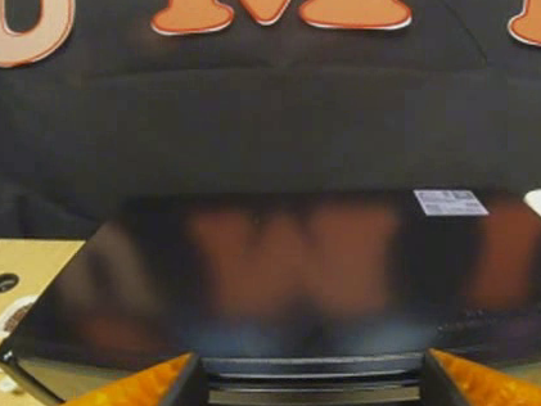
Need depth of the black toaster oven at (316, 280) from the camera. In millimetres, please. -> 218 millimetres.
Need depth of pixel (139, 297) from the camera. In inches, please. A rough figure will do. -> 8 inches.
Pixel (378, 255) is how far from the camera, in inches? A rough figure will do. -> 9 inches.
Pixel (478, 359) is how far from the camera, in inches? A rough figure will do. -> 6 inches.
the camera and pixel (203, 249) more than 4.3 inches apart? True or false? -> True.
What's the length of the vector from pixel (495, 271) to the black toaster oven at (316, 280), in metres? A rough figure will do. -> 0.10 metres.
